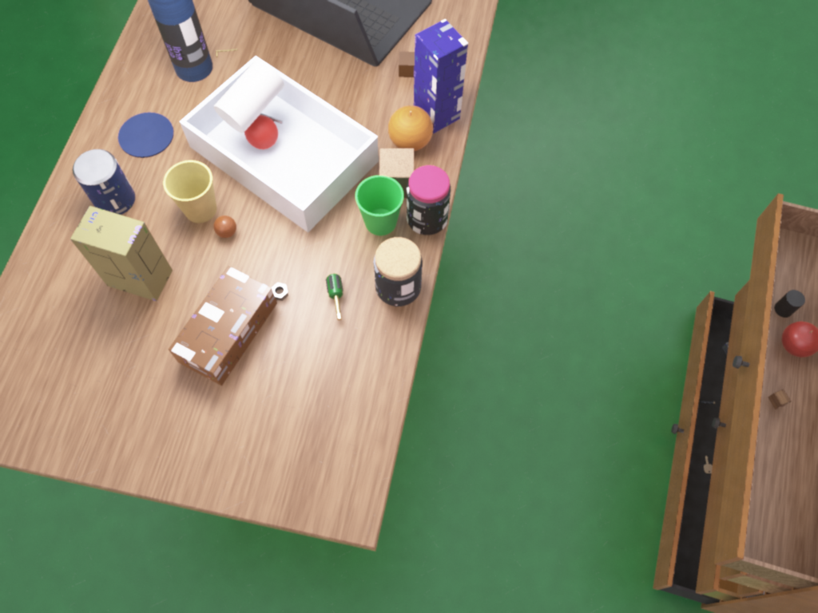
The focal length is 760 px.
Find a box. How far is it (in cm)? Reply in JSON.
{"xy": [439, 73], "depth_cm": 130.8}
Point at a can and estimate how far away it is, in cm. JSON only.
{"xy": [104, 181], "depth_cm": 127.8}
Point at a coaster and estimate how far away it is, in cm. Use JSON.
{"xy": [145, 135], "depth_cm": 144.4}
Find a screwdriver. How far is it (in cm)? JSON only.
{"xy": [335, 290], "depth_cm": 128.5}
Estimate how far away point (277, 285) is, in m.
1.301
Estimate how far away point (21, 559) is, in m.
1.909
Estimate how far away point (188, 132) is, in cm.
138.2
